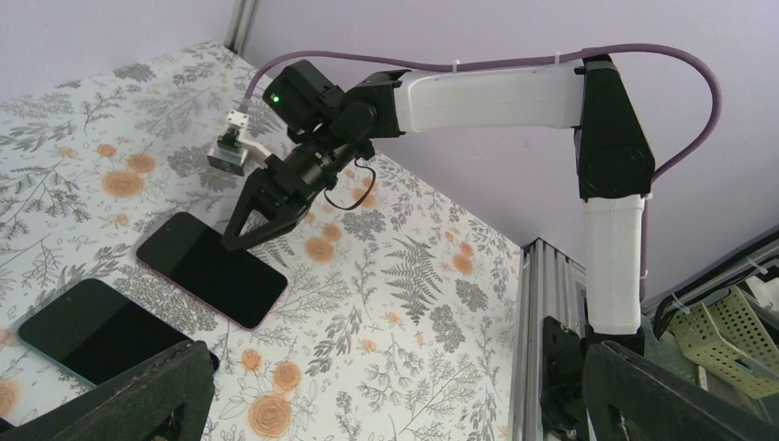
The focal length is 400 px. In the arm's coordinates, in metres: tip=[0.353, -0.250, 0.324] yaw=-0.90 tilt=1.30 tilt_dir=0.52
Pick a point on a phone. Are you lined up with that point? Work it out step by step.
Phone: at (222, 276)
Spot straight below the gripper: below the image
Gap right in the image ≈ -0.055 m
Gap up in the image ≈ 0.225 m
Image right, in the arm's axes = (cos(yaw), sin(yaw)) = (cos(-0.90), sin(-0.90)) = (0.622, -0.783)
Image up, in the arm's axes = (-sin(yaw), cos(yaw)) = (0.783, 0.622)
Move = gap right × image right + gap up × image up = -0.055 × (0.622, -0.783) + 0.225 × (0.783, 0.622) = (0.142, 0.183) m
Target = tip + move = (0.353, -0.250) + (0.142, 0.183) = (0.495, -0.067) m
Distance to move = √(0.142² + 0.183²) = 0.232 m
Lined up (within 0.02 m)? 0.232 ≥ 0.02, so no
